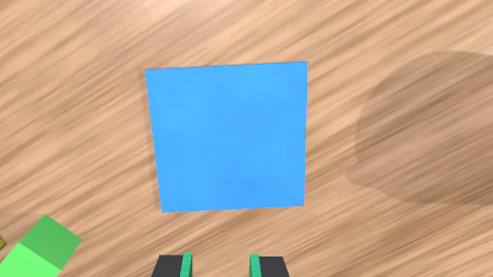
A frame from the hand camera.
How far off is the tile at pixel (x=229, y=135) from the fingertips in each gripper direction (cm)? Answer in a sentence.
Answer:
The move is 0.4cm to the right, 0.0cm up and 10.9cm forward.
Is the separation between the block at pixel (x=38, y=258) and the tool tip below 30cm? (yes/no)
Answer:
yes
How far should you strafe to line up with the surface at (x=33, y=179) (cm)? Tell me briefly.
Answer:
About 12.0cm to the left.
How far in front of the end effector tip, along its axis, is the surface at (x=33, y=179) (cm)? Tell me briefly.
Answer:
10.9cm from the fingertips.
